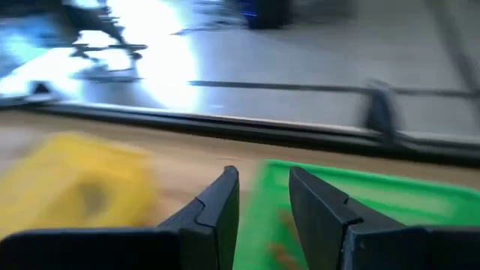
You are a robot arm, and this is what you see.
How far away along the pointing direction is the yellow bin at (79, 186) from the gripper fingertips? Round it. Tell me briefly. About 16 centimeters along the axis.
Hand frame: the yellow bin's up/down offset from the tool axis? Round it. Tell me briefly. Target offset 11 centimeters down.
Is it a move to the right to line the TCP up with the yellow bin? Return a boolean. false
